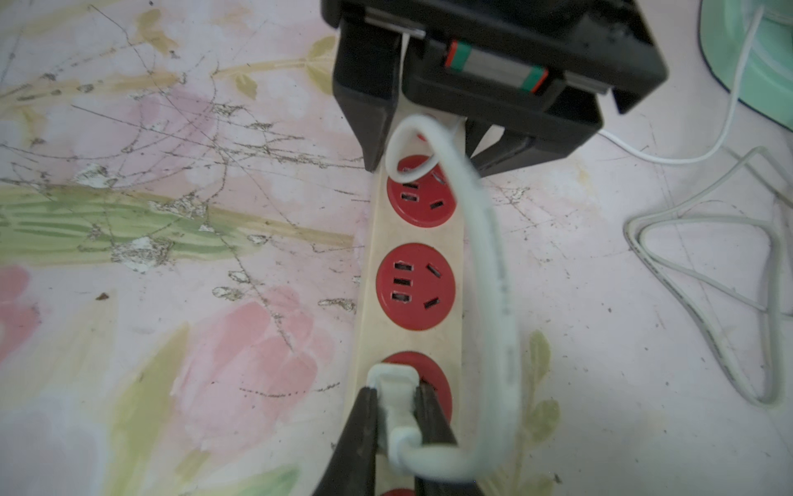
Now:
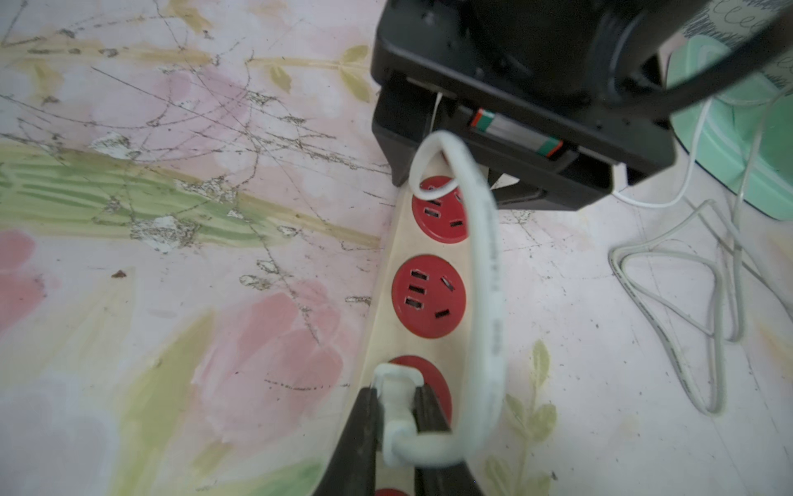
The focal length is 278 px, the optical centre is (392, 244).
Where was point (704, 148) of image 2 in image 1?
[751, 83]
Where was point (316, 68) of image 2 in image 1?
[282, 69]
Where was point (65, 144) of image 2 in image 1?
[52, 180]
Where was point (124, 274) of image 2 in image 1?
[107, 296]
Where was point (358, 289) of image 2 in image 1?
[331, 291]
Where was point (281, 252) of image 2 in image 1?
[251, 261]
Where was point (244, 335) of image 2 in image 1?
[218, 345]
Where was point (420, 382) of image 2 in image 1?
moved
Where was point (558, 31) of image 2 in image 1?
moved
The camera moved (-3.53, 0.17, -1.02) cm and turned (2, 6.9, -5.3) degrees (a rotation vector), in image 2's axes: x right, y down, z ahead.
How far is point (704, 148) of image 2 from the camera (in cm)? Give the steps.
In image 1: (751, 83)
Lens distortion: small, but non-square pixels can throw off triangulation
Depth by eye: about 27.9 cm
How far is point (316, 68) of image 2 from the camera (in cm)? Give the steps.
In image 1: (282, 69)
Lens distortion: small, but non-square pixels can throw off triangulation
Depth by eye: about 19.8 cm
